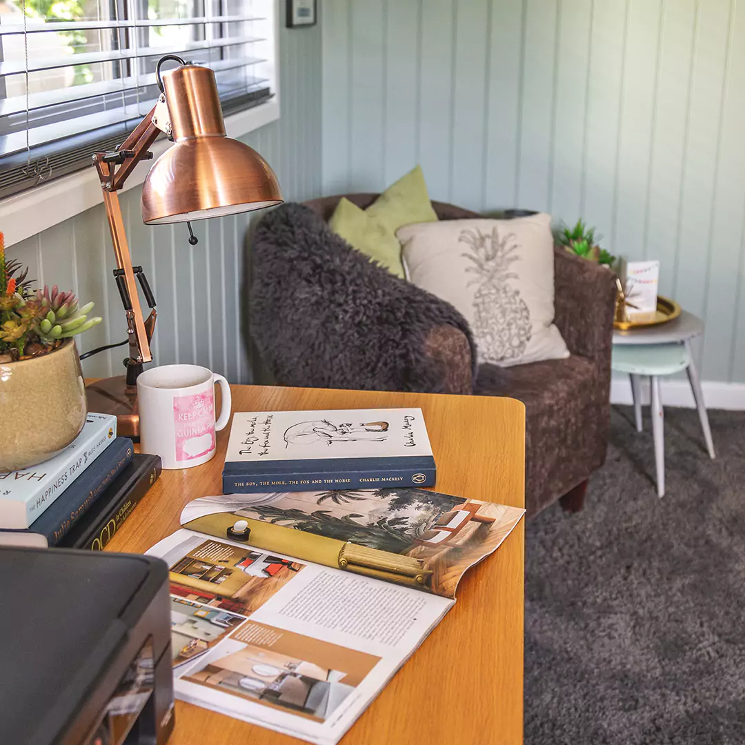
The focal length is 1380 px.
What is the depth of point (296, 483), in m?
1.661
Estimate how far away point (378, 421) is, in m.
1.812
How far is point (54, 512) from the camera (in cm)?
150.7
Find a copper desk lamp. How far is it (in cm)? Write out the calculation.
Position in the image: (172, 201)
Edges: (118, 430), (211, 72)
Size in the image = √((211 − 118)² + (430 − 72)²) = 370 px
Physical size ≈ 43.3 cm
Depth = focal length × physical size ÷ size in the image = 1380 × 43.3 ÷ 370 = 161.5 cm
